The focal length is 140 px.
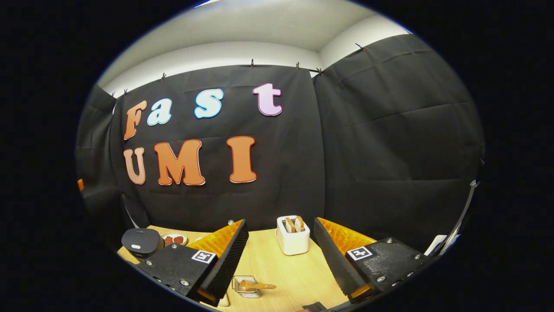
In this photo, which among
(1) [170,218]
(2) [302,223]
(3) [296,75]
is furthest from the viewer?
(3) [296,75]

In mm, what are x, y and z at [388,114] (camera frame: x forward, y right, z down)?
(517, 575, -266)

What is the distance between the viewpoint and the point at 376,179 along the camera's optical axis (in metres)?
0.604

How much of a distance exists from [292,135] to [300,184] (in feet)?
1.223

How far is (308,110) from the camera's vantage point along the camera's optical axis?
2.996ft

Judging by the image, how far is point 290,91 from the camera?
89.5 centimetres

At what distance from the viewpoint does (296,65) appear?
89.4 centimetres

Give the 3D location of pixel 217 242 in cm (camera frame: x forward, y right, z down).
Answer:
(9.6, -5.4, 8.5)

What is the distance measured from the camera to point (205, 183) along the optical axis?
2.513 feet

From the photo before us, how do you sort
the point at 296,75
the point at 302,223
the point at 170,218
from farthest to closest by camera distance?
the point at 296,75 → the point at 170,218 → the point at 302,223

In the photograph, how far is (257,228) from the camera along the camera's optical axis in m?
0.843

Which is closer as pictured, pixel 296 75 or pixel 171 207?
pixel 171 207

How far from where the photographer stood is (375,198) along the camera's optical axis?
0.595 meters

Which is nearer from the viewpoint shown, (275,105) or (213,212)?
(213,212)

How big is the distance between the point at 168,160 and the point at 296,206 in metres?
0.935

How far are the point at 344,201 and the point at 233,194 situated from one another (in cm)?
70.8

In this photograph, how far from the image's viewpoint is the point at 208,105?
76.2 cm

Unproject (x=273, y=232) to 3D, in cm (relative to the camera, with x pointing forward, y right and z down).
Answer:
(76.2, -2.7, 52.1)

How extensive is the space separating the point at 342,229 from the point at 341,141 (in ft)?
2.697

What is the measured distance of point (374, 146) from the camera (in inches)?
24.38

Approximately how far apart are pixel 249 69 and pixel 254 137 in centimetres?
60.8

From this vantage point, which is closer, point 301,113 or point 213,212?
point 213,212

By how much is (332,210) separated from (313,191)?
0.697 feet
